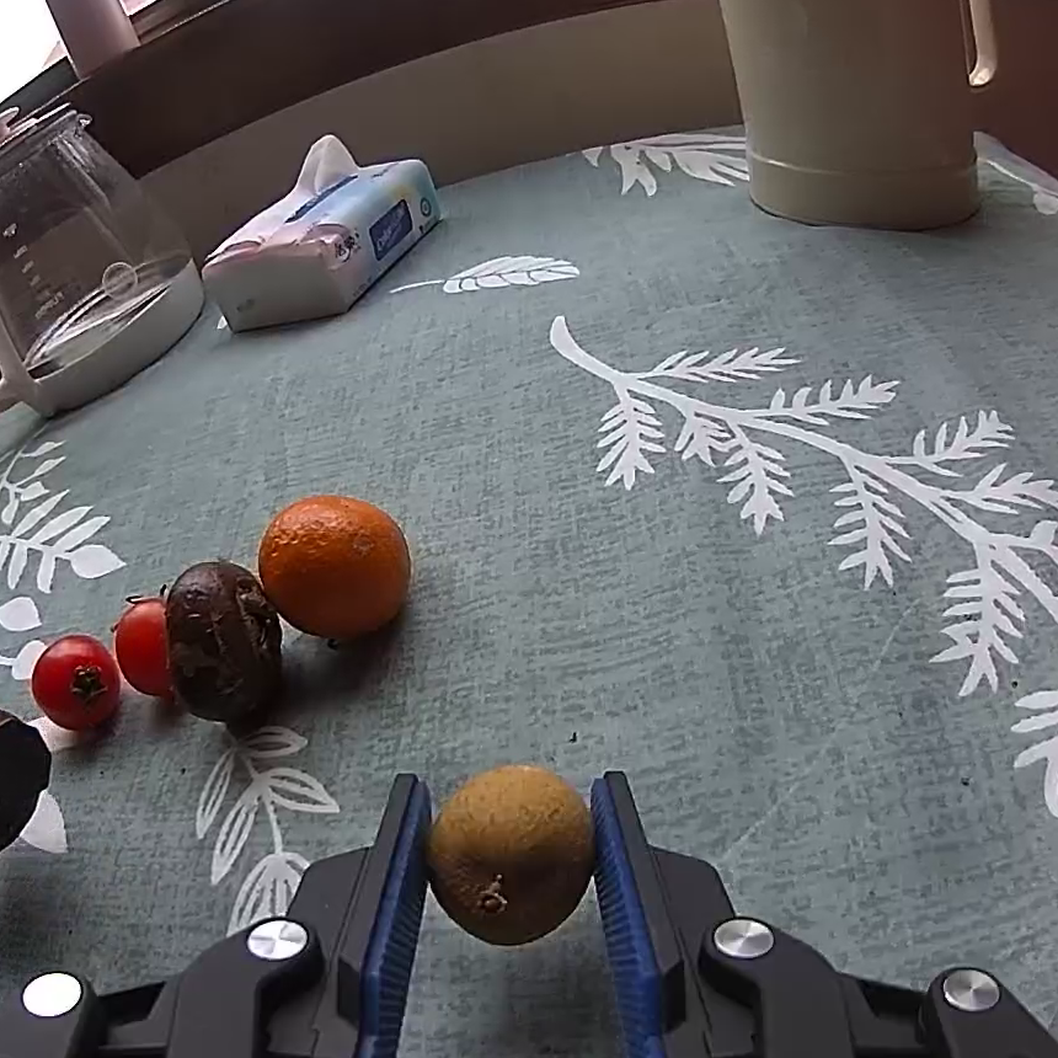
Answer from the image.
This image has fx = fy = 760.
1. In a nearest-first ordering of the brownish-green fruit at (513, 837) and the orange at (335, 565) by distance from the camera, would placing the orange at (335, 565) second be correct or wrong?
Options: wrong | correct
correct
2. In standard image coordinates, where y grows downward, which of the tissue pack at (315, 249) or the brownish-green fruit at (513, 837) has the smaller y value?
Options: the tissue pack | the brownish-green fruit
the tissue pack
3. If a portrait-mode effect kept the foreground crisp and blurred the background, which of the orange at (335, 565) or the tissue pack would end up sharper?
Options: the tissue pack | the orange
the orange
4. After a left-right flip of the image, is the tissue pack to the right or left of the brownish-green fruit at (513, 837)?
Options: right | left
right
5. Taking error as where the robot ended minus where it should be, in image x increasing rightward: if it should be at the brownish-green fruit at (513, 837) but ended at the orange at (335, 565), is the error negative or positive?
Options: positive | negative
negative
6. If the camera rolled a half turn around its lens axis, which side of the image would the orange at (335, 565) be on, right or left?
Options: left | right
right
